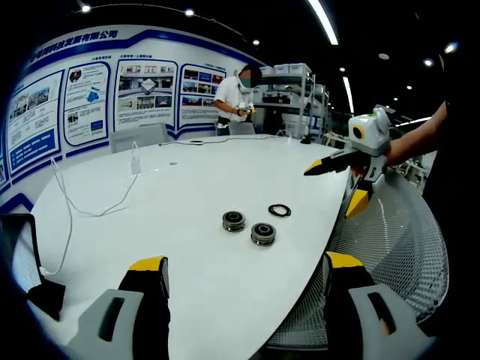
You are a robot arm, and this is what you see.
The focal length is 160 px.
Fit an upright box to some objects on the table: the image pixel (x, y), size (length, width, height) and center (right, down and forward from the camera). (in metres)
1. metal bearing: [262, 234], [0.039, 0.032, 0.021], [0.038, 0.093, 0.251] m

